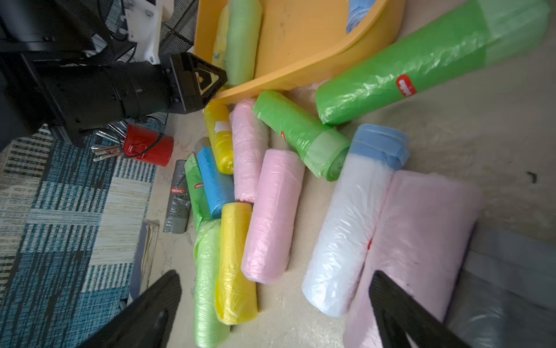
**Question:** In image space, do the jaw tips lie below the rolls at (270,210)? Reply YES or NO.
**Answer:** YES

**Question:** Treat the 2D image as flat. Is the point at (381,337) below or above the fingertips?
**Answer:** below

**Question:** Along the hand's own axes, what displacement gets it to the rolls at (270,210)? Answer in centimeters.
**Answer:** left: 0.6, then down: 4.2, then forward: 11.1

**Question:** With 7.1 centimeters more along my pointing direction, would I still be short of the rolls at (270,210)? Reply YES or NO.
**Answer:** YES

